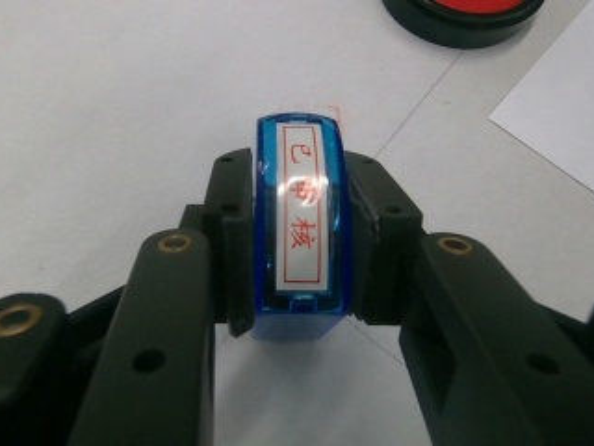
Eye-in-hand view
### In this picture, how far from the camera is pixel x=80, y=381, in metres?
0.062 metres

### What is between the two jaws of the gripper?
A blue stamp is between the jaws.

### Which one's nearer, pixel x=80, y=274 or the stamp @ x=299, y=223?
the stamp @ x=299, y=223

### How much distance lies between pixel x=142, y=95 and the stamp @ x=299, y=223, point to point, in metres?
0.101 metres

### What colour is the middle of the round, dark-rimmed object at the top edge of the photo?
The middle of it is red.

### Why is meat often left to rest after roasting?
Resting lets the juices settle back into the meat so fewer run out when it is cut.

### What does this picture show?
A black two-jawed gripper is holding a blue stamp with Chinese characters on its label, above a pale surface.

